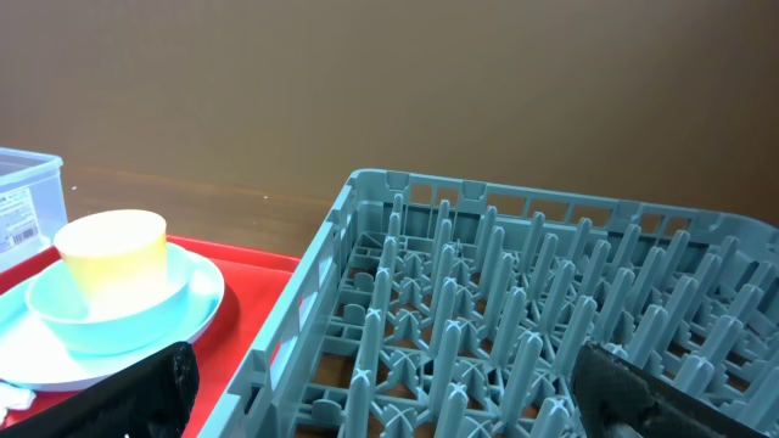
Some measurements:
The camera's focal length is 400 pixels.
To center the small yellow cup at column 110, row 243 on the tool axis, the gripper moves 9 in left and 3 in down.
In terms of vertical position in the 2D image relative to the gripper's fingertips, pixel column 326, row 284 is further up.
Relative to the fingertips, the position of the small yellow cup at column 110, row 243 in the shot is higher.
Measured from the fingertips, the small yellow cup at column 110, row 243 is 12 in away.
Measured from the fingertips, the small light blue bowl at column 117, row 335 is 11 in away.
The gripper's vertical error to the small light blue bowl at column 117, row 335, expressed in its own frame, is 5 in down.
